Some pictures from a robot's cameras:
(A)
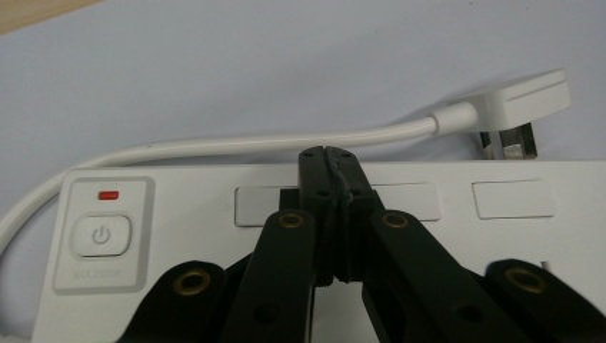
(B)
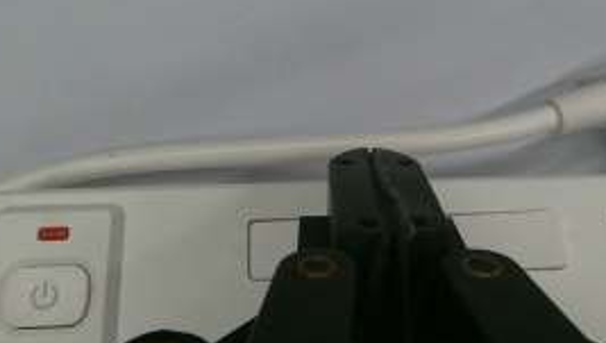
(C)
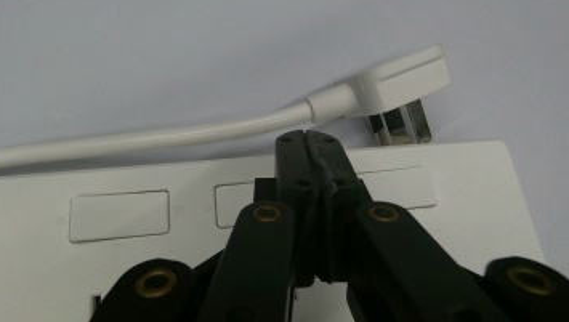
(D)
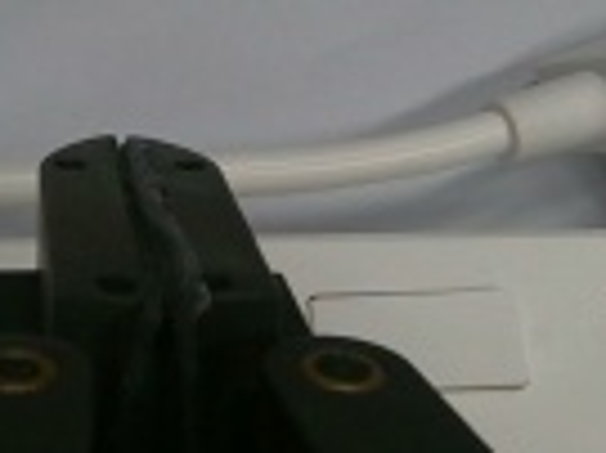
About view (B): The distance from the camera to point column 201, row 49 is 15.8 cm.
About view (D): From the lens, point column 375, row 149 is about 15.8 cm away.
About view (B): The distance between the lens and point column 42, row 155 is 14.8 cm.
